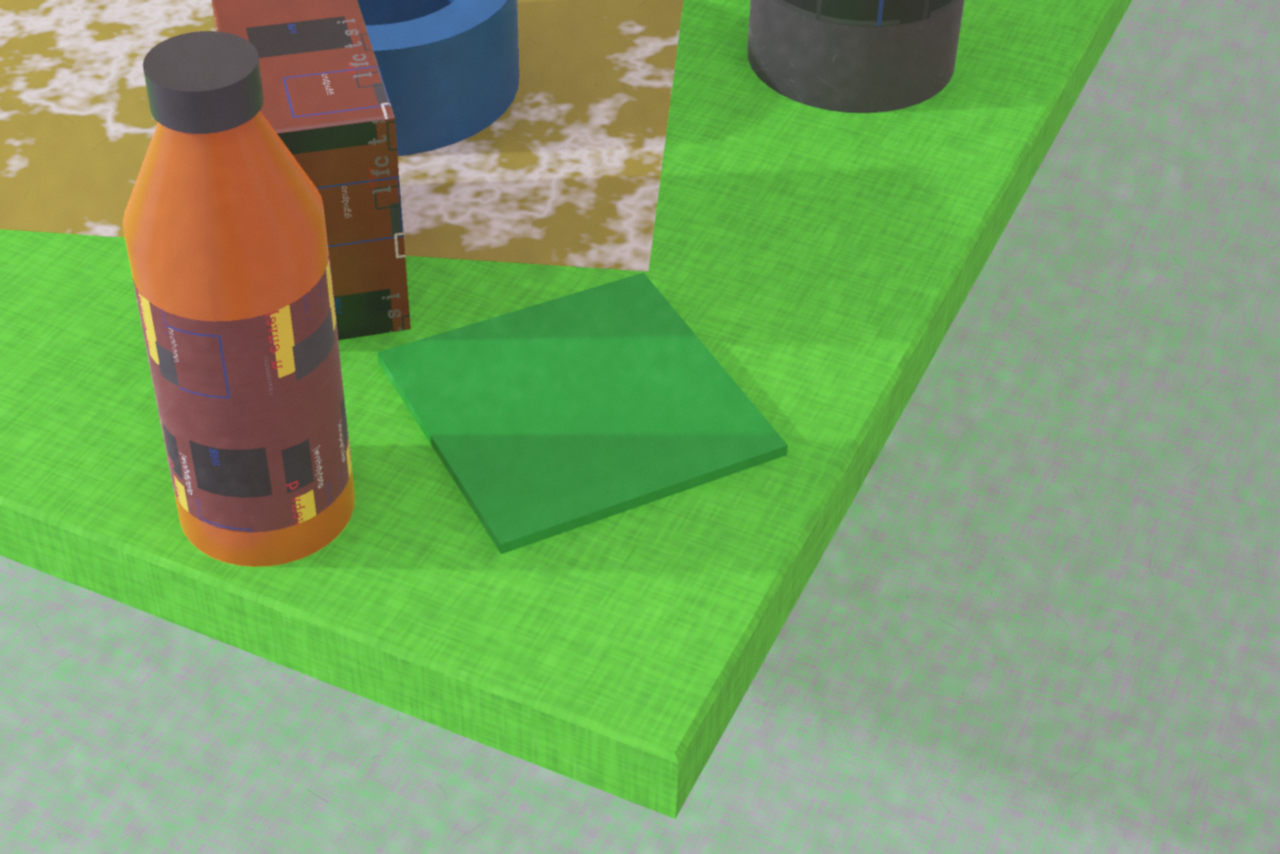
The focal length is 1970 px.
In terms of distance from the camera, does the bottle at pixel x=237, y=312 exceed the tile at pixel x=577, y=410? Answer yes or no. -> no
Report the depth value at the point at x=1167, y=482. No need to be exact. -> 153 cm
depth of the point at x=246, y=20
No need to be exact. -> 67 cm
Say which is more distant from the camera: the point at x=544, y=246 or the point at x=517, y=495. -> the point at x=544, y=246
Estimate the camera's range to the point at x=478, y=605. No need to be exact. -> 59 cm
